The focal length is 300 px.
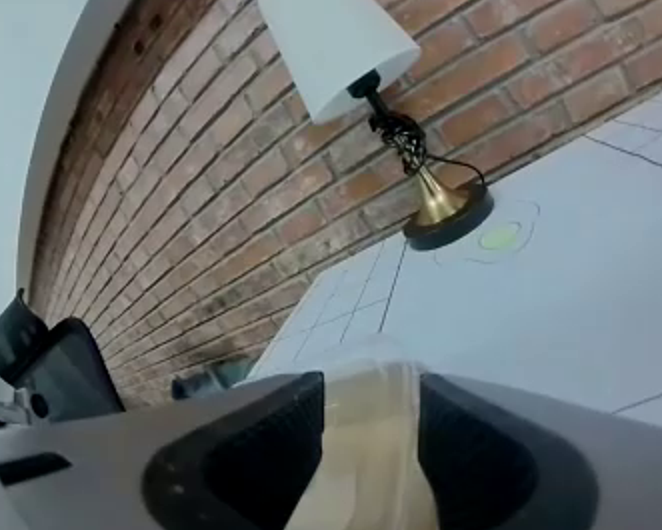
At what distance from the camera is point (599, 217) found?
0.650 ft

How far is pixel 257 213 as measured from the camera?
0.620 meters

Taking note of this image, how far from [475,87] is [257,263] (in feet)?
1.829

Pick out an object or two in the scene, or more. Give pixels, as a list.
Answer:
- lamp (369,77)

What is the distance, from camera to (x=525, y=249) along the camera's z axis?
24.0cm

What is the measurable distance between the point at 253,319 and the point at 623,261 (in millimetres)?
766

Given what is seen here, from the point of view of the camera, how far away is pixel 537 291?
195mm

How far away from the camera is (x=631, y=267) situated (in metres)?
0.145

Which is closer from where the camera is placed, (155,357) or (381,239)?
(381,239)

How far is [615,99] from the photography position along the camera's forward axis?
29.5 centimetres

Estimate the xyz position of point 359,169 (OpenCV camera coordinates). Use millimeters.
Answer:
(47, -164, 498)

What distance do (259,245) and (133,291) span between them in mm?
628

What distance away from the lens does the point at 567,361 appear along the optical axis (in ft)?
0.458

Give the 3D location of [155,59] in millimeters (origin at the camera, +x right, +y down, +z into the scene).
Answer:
(-390, -428, 525)

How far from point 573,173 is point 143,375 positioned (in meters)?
1.695

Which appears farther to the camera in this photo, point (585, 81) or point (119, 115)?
point (119, 115)

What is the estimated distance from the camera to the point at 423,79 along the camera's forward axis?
0.391 metres

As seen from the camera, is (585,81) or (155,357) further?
(155,357)
